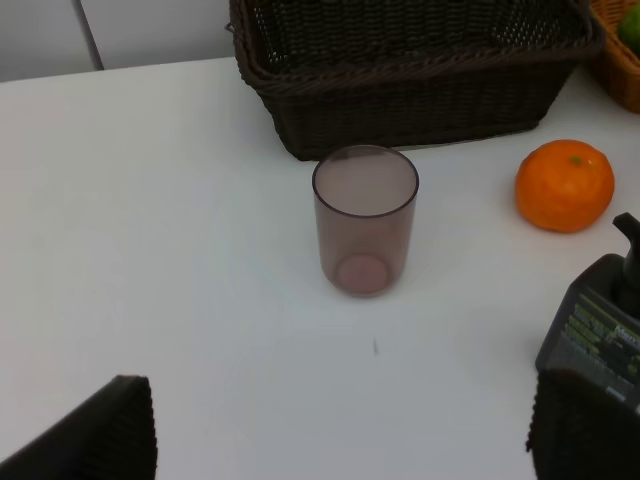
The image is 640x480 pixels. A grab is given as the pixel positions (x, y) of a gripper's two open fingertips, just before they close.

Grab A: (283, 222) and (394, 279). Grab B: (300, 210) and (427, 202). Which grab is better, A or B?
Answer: B

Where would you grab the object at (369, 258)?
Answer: [[298, 207], [430, 210]]

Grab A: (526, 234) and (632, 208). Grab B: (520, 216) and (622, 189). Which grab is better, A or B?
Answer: B

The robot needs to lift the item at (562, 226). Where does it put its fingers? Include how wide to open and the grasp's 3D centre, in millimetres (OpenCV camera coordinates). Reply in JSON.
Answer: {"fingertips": [[505, 173], [621, 207]], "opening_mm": 90, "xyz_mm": [192, -38, 488]}

